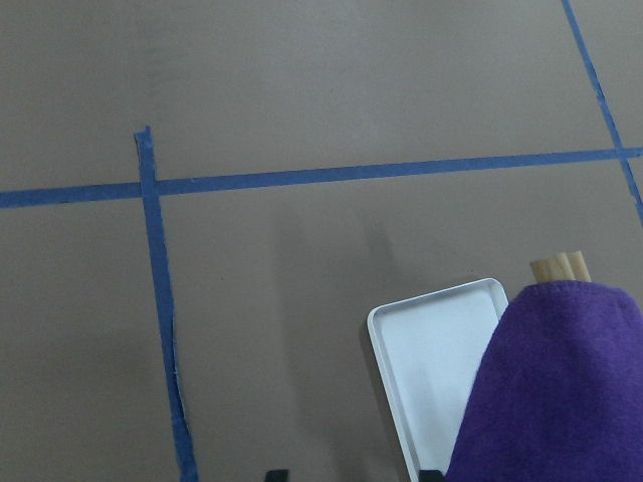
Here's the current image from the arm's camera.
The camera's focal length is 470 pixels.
which is nearer, the point at (332,16) or the point at (217,400)
Answer:
The point at (217,400)
Guess how far the point at (498,345) is from the lens. (Unit: meters) No need to be exact.
Answer:
About 0.22 m
So how far away from us is the point at (601,380) in this picture, in meters? No need to be exact.
Answer:
About 0.19 m
Let me know how far beyond the point at (48,344) the point at (282,290) sits along the viewing direction. (Unit: meters) No need to be exact.
Answer:
About 0.05 m
